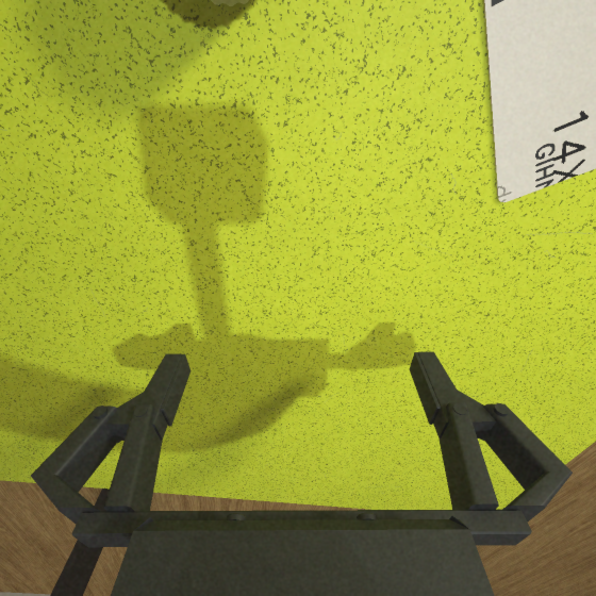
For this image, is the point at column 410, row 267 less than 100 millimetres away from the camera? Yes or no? No
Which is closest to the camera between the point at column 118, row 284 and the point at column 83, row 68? Pretty sure it's the point at column 83, row 68.
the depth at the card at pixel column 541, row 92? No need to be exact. I'd estimate 110 millimetres.
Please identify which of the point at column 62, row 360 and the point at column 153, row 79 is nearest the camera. Looks like the point at column 153, row 79.
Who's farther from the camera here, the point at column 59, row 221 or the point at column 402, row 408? That's the point at column 402, row 408.
